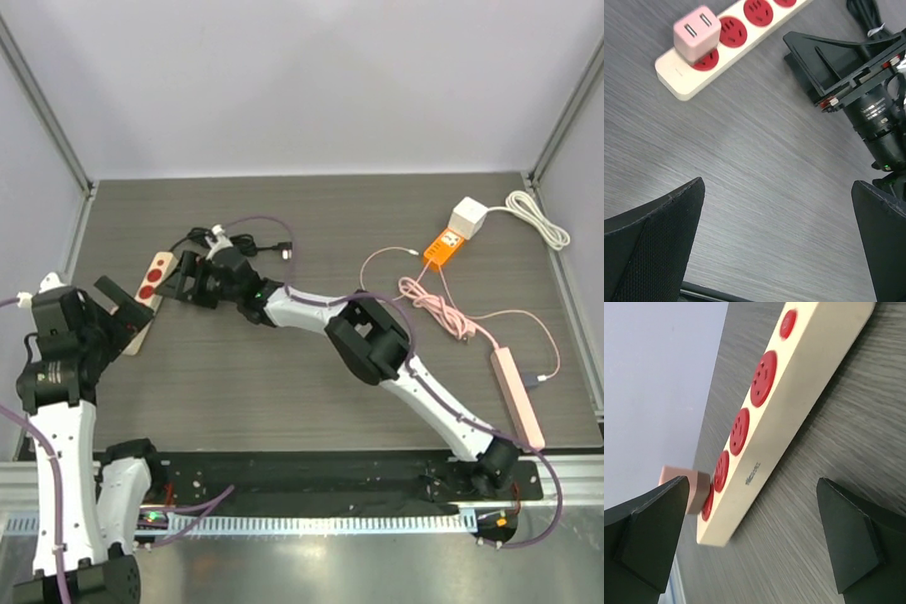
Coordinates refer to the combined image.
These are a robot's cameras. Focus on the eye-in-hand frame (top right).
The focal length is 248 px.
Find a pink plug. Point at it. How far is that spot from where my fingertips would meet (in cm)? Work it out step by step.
Where the fingertips would meet: at (780, 182), depth ~ 14.9 cm
Pink plug: at (697, 32), depth ~ 22.4 cm
Ahead = object depth - fingertip depth = 22.4 - 14.9 = 7.5 cm
Right of the fingertips ~ -7.8 cm
Down from the fingertips ~ -12.8 cm
Distance = sqrt(ahead**2 + right**2 + down**2) = sqrt(7.5**2 + (-7.8)**2 + (-12.8)**2) = 16.8 cm
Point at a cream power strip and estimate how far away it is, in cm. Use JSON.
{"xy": [741, 38], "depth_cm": 28.7}
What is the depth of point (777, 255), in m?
0.387
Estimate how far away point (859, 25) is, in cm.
41.6
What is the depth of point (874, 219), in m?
0.114
